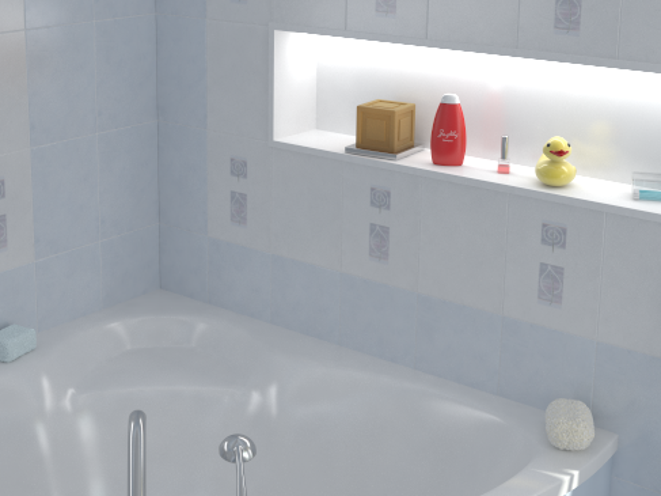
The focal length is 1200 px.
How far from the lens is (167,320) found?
3655mm

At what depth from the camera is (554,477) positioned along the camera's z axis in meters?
2.77

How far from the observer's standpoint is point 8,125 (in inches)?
127

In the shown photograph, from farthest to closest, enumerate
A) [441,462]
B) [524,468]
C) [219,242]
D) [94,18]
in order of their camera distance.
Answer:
[219,242] > [94,18] > [441,462] > [524,468]

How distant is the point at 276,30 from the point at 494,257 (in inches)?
34.7

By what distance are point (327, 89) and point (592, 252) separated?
3.23 feet

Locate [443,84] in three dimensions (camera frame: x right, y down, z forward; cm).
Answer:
(30, -44, 327)

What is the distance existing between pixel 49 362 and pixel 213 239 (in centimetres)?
64

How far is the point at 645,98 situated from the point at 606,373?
0.66 metres

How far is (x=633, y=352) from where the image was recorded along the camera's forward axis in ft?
9.55

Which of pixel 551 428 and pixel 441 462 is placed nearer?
pixel 551 428

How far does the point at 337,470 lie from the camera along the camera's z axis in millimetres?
3273

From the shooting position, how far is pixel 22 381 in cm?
323

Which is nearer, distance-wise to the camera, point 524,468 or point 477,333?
point 524,468

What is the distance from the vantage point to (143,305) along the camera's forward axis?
3722 mm

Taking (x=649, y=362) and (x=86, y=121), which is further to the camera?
(x=86, y=121)

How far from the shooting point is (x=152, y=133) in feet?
12.1

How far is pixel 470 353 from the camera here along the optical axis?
10.5ft

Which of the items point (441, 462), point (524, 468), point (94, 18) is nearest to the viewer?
point (524, 468)

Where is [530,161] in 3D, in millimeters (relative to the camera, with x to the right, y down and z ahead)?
(516, -228, 3167)

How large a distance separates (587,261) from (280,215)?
3.09 feet

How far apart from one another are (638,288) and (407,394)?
0.70 meters

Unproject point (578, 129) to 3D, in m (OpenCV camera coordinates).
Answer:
(0.62, -0.30, 3.06)
